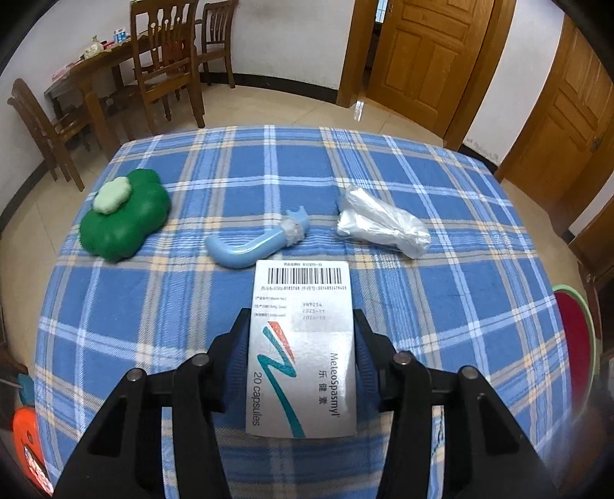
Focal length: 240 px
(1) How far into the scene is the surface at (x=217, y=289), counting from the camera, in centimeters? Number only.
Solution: 14.6
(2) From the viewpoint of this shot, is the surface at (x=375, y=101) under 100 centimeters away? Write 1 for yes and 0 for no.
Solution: 0
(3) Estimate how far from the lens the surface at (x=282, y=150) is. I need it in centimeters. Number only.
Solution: 23.2
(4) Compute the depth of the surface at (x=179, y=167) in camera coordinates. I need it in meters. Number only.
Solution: 0.210
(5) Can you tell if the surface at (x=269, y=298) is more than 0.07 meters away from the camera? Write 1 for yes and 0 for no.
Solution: 1
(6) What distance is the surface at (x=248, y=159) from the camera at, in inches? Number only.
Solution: 8.7
